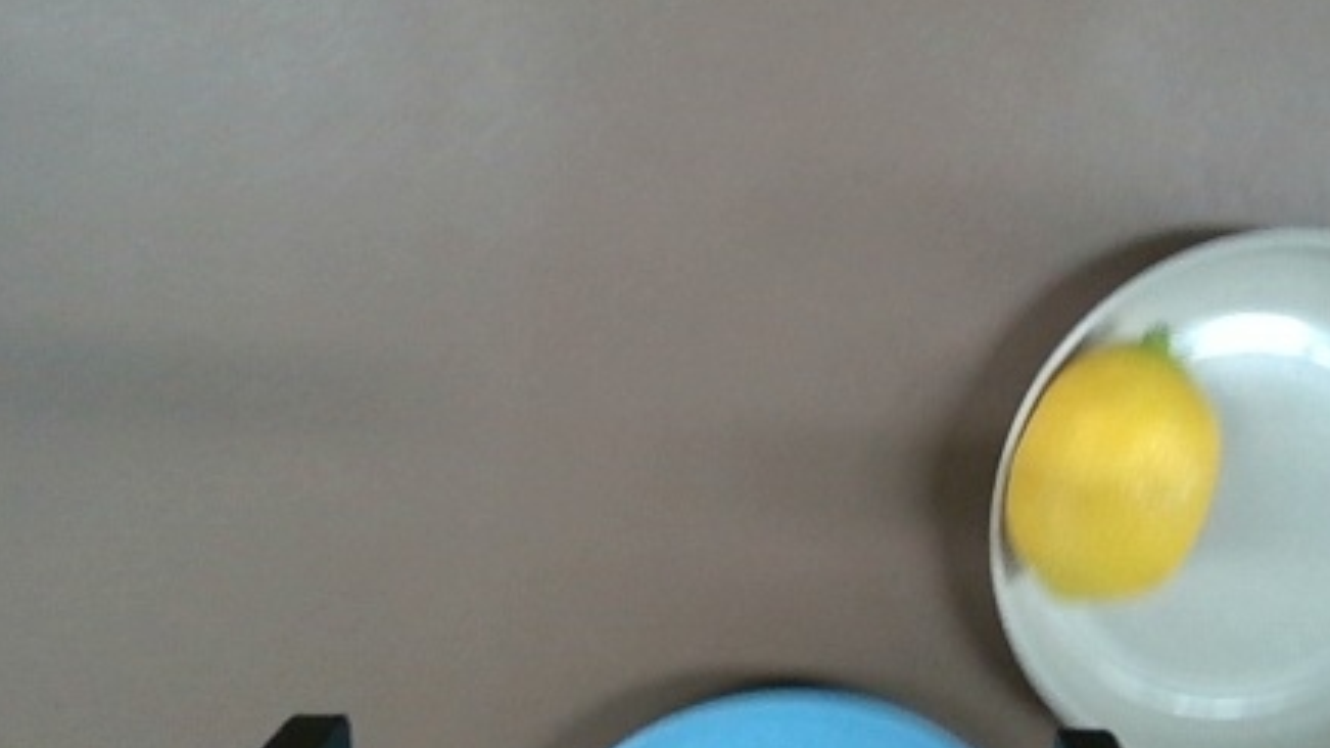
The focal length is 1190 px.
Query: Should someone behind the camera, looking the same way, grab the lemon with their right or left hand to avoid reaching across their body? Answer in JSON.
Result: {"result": "right"}
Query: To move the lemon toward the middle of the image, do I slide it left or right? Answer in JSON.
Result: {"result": "left"}
